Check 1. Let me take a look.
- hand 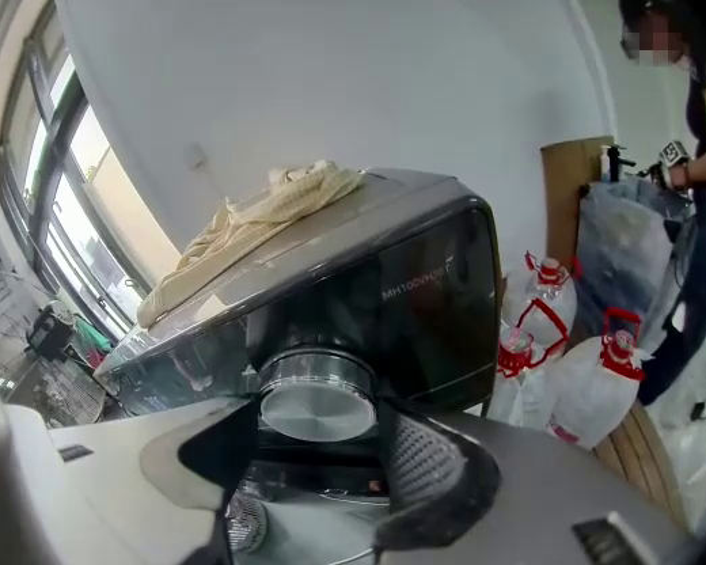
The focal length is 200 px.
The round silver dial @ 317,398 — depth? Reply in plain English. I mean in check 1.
From the lens, the round silver dial @ 317,398 is about 8.0 centimeters away.
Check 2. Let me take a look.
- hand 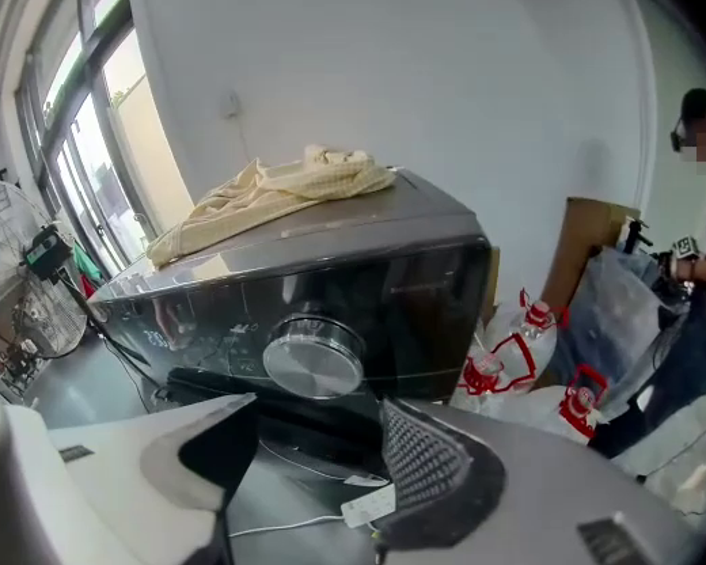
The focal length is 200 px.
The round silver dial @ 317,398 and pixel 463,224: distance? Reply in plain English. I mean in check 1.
The Euclidean distance from the round silver dial @ 317,398 to pixel 463,224 measures 9.1 centimeters.
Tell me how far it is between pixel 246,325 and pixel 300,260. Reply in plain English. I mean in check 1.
The Euclidean distance from pixel 246,325 to pixel 300,260 measures 3.8 centimeters.
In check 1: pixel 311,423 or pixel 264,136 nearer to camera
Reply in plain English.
Measured from the camera, the closer of pixel 311,423 and pixel 264,136 is pixel 311,423.
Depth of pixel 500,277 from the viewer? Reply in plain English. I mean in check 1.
Pixel 500,277 sits 8.4 centimeters from the camera.
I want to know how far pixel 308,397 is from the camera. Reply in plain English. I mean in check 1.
Pixel 308,397 lies at roughly 8.0 centimeters from the camera.
